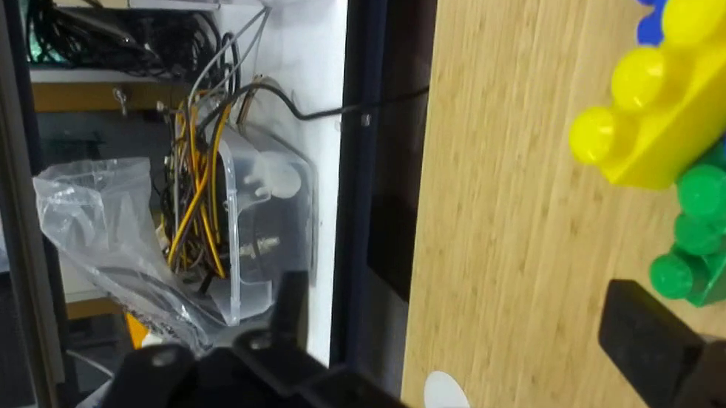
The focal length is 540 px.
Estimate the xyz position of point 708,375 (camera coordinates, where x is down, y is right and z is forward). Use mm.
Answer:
(32, 65, 100)

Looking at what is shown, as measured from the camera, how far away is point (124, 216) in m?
0.798

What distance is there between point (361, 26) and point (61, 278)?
0.933 metres

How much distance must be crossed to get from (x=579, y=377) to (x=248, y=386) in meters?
0.405

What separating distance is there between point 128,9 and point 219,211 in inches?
24.93

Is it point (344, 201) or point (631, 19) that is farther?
point (344, 201)

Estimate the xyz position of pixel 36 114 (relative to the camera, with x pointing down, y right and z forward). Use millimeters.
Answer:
(-191, -694, 1165)

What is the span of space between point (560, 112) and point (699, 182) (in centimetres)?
16.3

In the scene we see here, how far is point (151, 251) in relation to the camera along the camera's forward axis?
32.38 inches

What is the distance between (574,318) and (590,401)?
68 mm

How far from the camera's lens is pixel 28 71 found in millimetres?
1109

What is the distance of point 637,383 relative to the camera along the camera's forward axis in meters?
0.139

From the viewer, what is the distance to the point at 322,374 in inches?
3.78

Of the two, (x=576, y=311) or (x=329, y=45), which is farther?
(x=329, y=45)

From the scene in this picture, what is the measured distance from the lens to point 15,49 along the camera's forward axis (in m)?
1.067

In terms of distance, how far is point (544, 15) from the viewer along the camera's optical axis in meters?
0.456

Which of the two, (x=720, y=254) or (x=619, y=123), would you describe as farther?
(x=720, y=254)

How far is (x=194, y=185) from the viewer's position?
2.501 ft

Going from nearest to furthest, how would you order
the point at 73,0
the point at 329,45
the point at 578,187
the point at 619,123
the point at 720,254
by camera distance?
the point at 619,123 → the point at 720,254 → the point at 578,187 → the point at 329,45 → the point at 73,0

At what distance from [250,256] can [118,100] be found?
2901mm

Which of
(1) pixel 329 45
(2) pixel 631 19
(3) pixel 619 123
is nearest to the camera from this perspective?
(3) pixel 619 123

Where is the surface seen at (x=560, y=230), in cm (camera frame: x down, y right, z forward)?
(2.3, 16.3, 45.0)

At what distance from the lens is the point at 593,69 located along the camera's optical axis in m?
0.410
